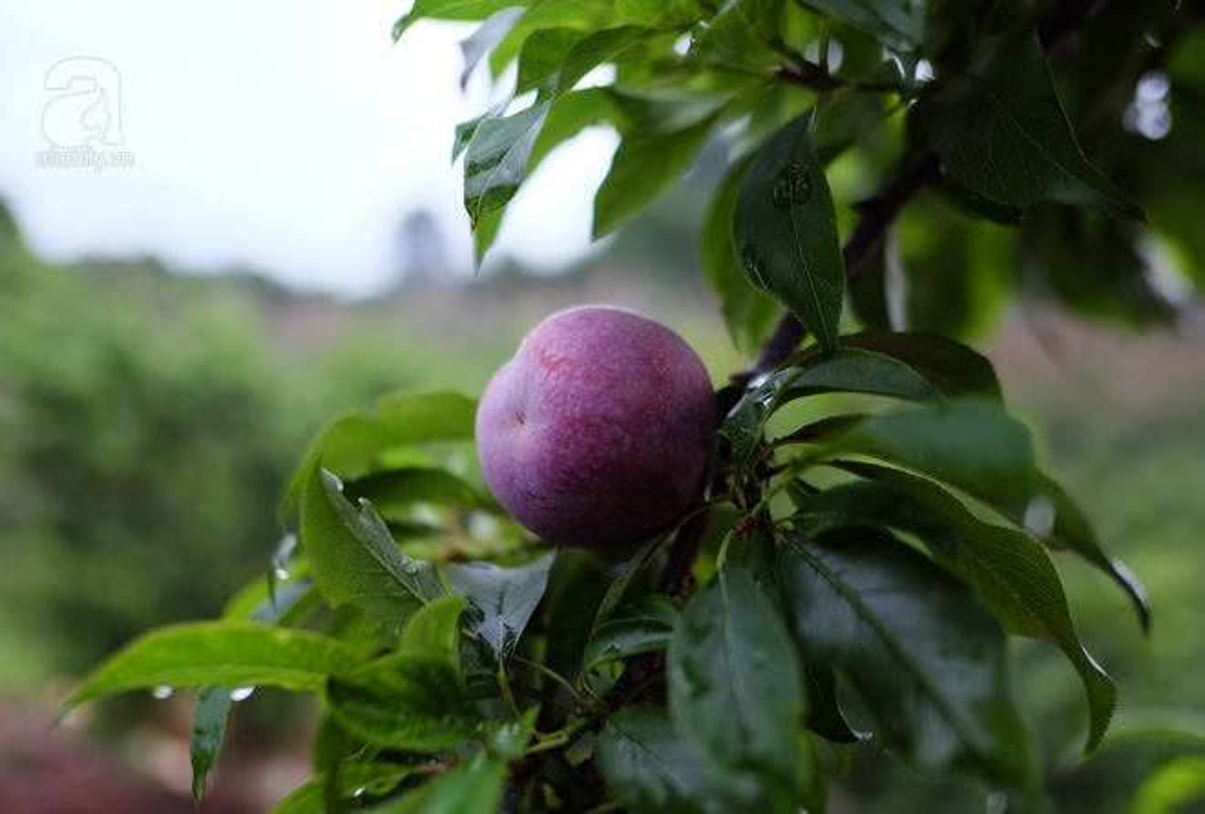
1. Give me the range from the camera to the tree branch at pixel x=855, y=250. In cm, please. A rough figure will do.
roughly 31cm
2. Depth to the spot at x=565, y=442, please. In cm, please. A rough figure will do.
roughly 27cm
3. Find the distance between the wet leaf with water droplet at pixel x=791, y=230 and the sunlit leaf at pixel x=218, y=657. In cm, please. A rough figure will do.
roughly 15cm
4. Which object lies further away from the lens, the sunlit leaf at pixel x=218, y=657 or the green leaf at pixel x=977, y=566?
the green leaf
